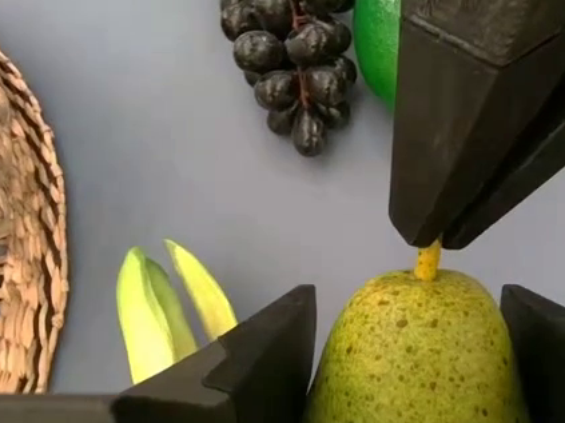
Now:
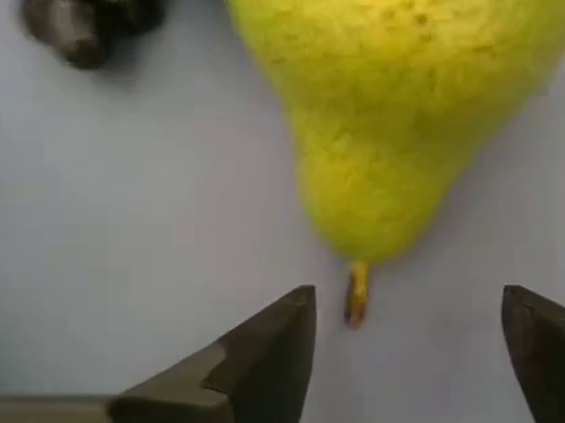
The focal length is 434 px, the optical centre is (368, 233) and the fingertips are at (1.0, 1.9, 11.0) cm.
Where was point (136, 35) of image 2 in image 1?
[336, 132]
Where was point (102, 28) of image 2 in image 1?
[325, 133]
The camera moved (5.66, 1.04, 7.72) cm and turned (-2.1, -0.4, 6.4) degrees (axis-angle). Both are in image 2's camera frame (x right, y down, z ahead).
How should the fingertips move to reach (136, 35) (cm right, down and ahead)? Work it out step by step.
Match in image 1: (336, 132)
Lens distortion: small
With the camera's turn undone = (336, 132) rotated by (2.1, 0.4, -6.4) degrees = (327, 119)
Parallax in x = 327 - 136 = 191 px
Pixels from centre = 327 - 368 = -41 px
Depth = (focal length * move right - pixels from centre * move ahead) / parallax = (434 * 5.66 - (-41) * 7.72) / 191 = (2456.44 - (-316.52)) / 191 = 2772.96 / 191 = 14.5 cm
Right of the camera ~ -7.8 cm
Down from the camera ~ -6.8 cm
Offset = (right, down, depth) - fingertips = (-7.8, -6.8, 14.5) - (1.0, 1.9, 11.0) = (-8.8, -8.7, 3.5) cm
Between the fingers? no
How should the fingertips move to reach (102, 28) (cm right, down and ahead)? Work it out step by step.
Match in image 1: (325, 133)
Lens distortion: small
With the camera's turn undone = (325, 133) rotated by (2.1, 0.4, -6.4) degrees = (316, 122)
Parallax in x = 316 - 102 = 214 px
Pixels from centre = 316 - 368 = -52 px
Depth = (focal length * move right - pixels from centre * move ahead) / parallax = (434 * 5.66 - (-52) * 7.72) / 214 = (2456.44 - (-401.44)) / 214 = 2857.88 / 214 = 13.4 cm
Right of the camera = (x - centre x) * depth / focal length = (102 - 368) * 13.4 / 434 = -8.2 cm
Down from the camera = (y - centre y) * depth / focal length = (28 - 233) * 13.4 / 434 = -6.3 cm
Offset = (right, down, depth) - fingertips = (-8.2, -6.3, 13.4) - (1.0, 1.9, 11.0) = (-9.2, -8.2, 2.4) cm
Between the fingers? no
